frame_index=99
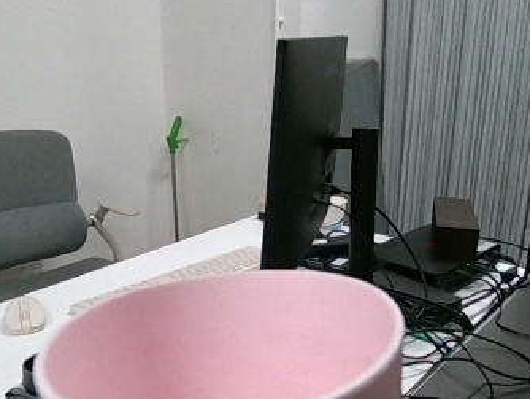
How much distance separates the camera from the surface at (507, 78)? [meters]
2.30
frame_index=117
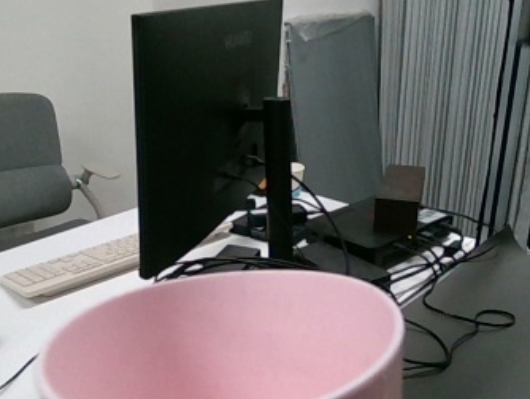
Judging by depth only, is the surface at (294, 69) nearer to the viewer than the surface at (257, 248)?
No.
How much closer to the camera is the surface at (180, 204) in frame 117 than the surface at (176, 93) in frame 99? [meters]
1.85
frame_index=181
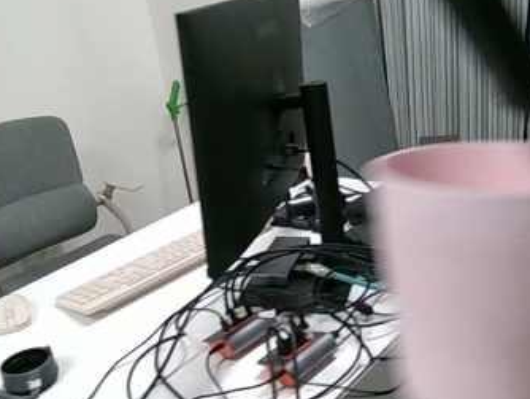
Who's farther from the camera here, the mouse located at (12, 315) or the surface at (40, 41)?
surface at (40, 41)
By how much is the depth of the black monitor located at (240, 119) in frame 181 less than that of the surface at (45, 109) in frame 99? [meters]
1.49
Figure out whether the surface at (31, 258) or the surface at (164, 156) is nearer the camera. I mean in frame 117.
surface at (164, 156)
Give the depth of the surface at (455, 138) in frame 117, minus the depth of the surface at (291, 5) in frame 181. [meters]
1.37
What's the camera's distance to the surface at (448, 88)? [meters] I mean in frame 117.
2.39
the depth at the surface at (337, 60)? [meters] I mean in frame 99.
1.02
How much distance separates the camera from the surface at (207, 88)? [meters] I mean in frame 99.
2.56
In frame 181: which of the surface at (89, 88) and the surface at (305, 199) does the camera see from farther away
surface at (89, 88)
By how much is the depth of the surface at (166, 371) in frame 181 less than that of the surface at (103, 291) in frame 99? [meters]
0.31
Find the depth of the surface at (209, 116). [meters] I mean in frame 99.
2.58
